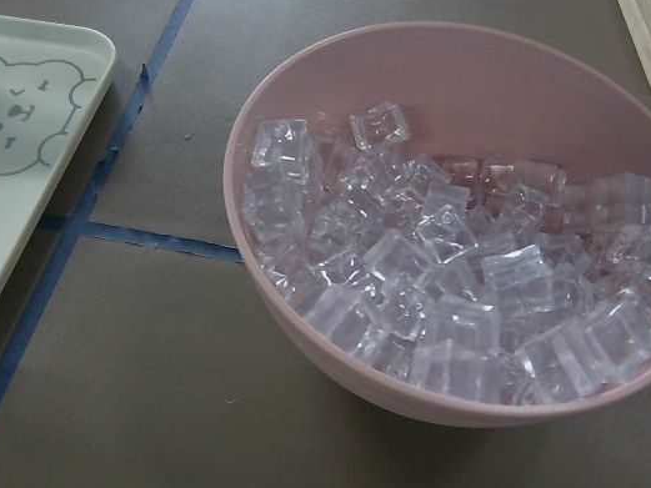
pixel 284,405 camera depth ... 27.7 cm
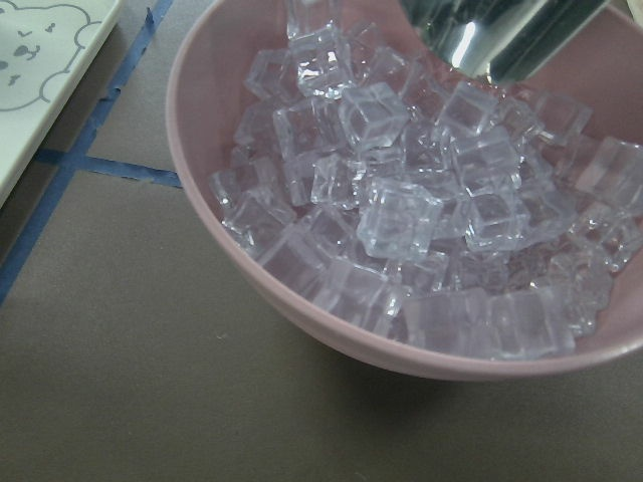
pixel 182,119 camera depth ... 15.7 cm
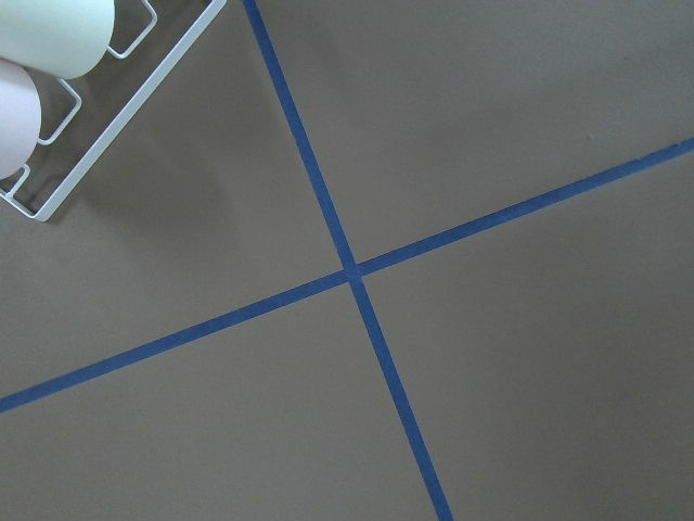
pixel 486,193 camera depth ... 38.0 cm
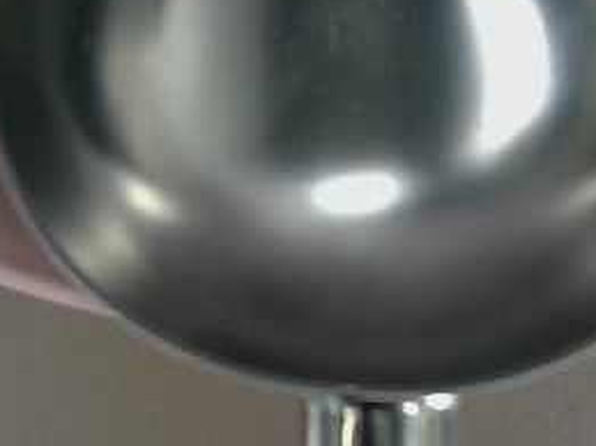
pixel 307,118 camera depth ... 12.7 cm
